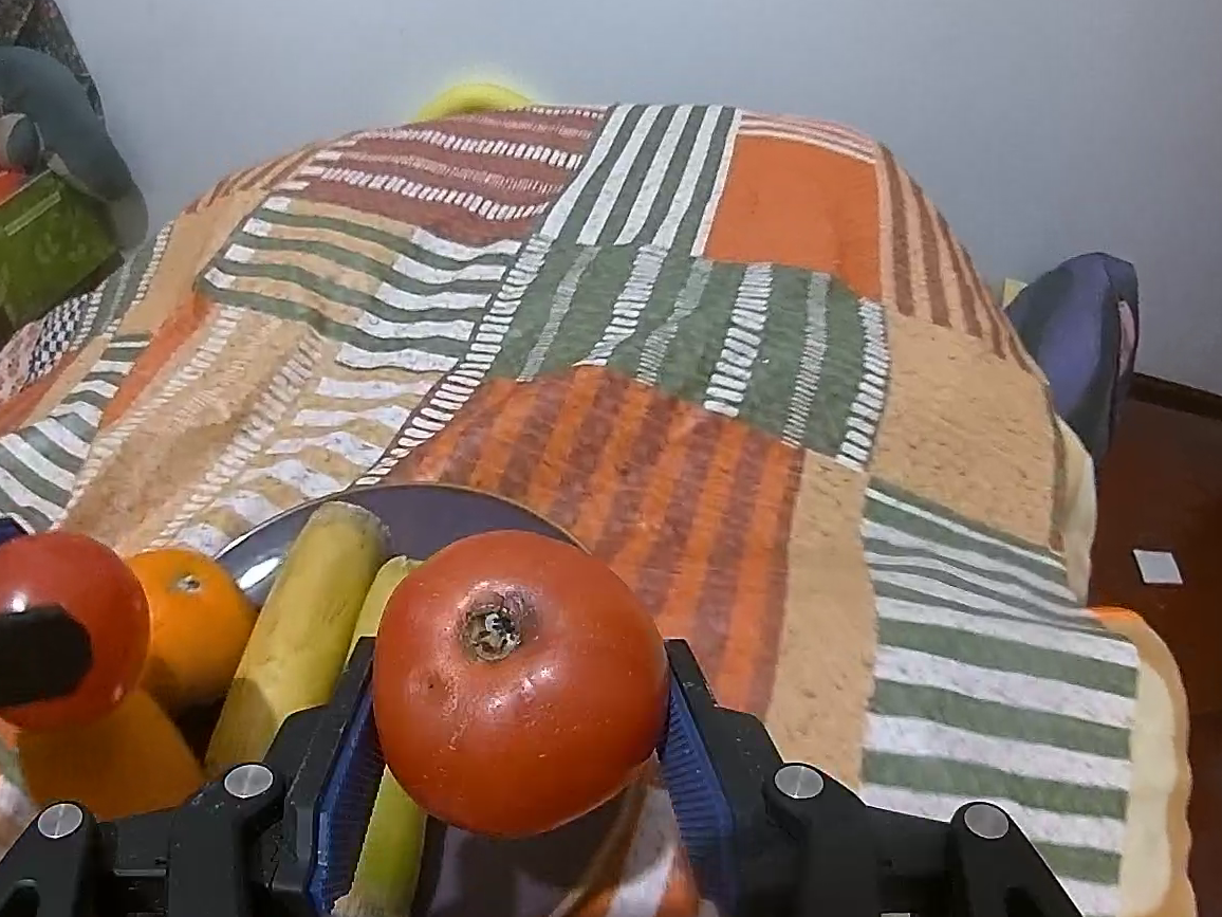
Quick one: depth of the tomato seen at (521, 674)? Tell me briefly.
Answer:
The depth is 3.4 inches.
distance camera the striped bedspread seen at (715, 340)
Tell me briefly.
Answer:
Approximately 11.5 inches.
open gripper how much for the tomato seen at (521, 674)? Tell me briefly.
Answer:
1.7 inches
How far does the camera sit from the dark plate? Tell me briefly.
Answer:
Its depth is about 6.0 inches.
